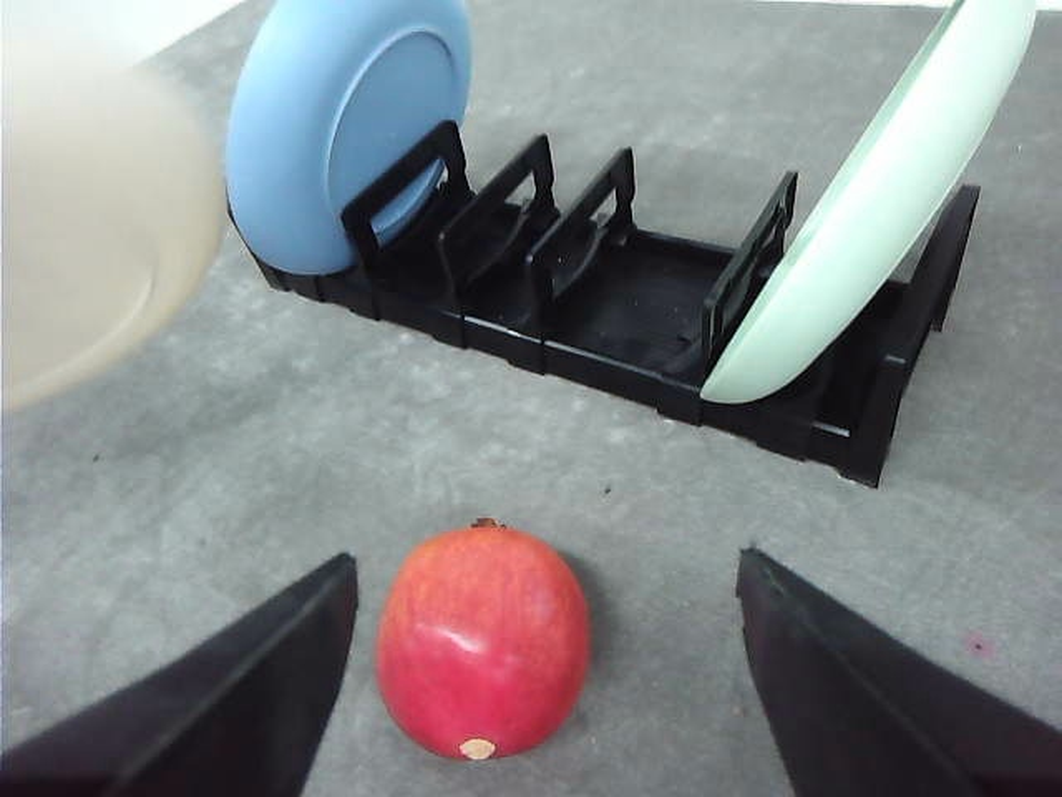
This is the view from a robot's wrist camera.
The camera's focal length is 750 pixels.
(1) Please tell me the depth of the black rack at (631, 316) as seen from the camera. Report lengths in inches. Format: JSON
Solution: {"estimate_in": 16.5}
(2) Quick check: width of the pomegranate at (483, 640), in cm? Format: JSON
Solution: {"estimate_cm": 7.4}
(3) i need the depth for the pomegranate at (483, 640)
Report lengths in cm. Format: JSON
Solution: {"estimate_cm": 24.4}
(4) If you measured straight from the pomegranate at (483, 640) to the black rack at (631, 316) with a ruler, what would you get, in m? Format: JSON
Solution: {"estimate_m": 0.226}
